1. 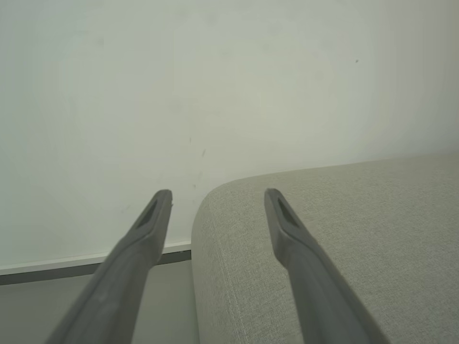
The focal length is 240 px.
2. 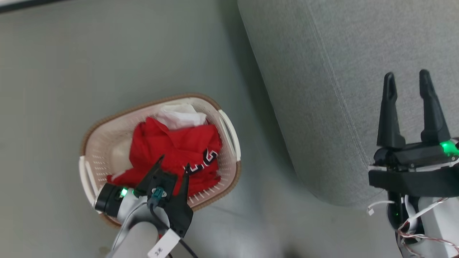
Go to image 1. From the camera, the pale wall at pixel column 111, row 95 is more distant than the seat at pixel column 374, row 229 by 197 millimeters.
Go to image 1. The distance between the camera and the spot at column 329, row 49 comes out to 525 millimeters.
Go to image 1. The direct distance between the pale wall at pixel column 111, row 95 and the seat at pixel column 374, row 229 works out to 521 millimeters.
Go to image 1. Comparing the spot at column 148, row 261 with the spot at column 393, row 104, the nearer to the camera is the spot at column 148, row 261.
